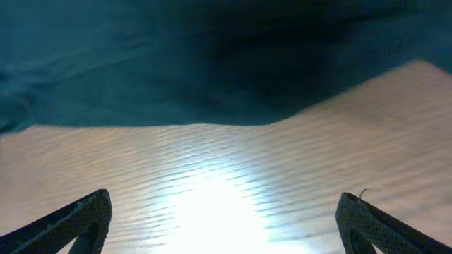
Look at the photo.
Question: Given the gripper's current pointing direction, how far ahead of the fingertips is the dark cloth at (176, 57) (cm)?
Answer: 12.0 cm

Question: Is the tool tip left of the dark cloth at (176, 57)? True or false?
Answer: false

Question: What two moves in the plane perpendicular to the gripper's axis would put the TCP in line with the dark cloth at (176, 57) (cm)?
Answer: 3.9 cm left, 4.5 cm up

